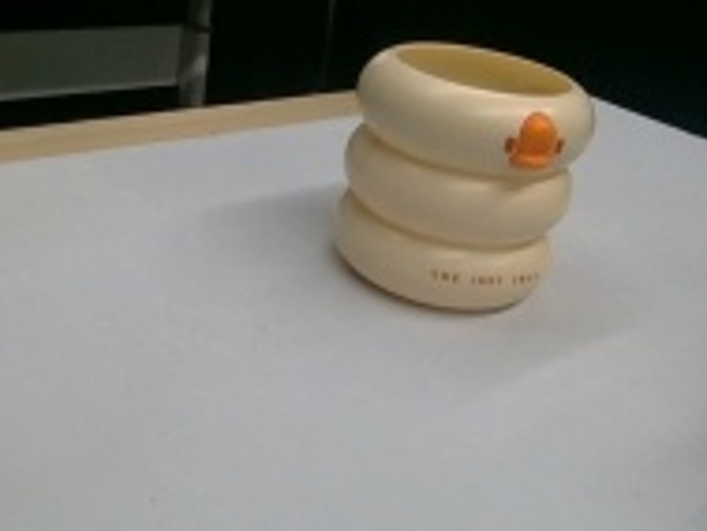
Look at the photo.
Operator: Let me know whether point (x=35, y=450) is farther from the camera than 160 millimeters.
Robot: Yes
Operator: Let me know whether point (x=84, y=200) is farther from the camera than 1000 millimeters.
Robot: No
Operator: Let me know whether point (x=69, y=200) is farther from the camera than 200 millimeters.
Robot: Yes
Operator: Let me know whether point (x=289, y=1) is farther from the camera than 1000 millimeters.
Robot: Yes
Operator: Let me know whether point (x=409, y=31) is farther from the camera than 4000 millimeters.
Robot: No
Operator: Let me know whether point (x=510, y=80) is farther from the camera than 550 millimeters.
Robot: No
